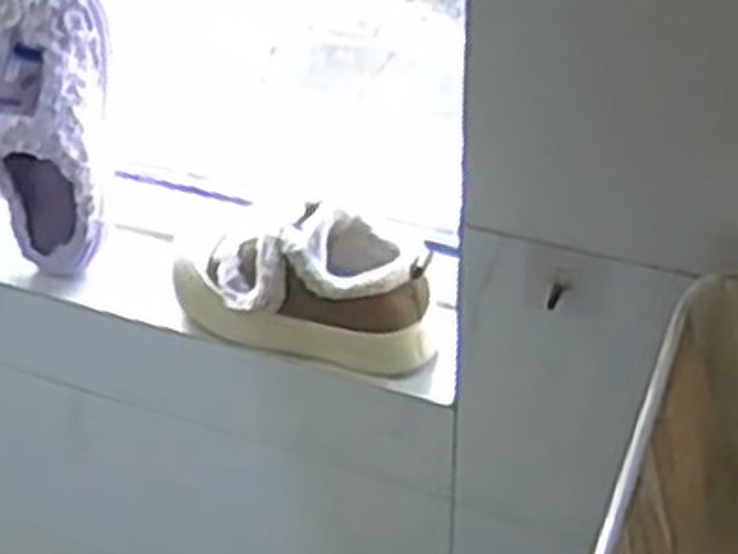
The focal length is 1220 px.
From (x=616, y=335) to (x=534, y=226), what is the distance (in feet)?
0.334

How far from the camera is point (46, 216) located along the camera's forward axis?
3.513 feet

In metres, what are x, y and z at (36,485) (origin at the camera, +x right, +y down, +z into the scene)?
(-0.381, 0.238, 1.368)

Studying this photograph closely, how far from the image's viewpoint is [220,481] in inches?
48.41

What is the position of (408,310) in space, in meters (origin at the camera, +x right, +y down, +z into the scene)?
(0.030, 0.027, 0.970)

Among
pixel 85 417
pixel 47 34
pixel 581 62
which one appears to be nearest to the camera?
pixel 581 62

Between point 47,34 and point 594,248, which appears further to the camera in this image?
point 47,34

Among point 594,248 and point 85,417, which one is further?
point 85,417

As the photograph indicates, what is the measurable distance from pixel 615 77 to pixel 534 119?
6.1 cm

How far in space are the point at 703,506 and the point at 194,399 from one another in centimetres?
51.9

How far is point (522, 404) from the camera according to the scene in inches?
37.00

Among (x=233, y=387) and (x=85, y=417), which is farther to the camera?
(x=85, y=417)

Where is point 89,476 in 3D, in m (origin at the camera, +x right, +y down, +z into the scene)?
(-0.309, 0.219, 1.320)

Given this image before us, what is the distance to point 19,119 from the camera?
988 mm

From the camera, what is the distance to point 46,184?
1.060 metres

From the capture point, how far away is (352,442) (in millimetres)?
1059

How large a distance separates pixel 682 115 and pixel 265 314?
38.0 cm

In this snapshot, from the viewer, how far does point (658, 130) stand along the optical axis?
0.769 m

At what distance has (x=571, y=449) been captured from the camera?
94.7cm

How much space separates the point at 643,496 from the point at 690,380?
0.093 metres

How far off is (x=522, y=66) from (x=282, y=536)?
639 mm

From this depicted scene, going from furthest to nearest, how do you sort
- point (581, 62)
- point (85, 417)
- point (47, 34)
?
point (85, 417)
point (47, 34)
point (581, 62)

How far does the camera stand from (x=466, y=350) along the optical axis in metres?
0.929
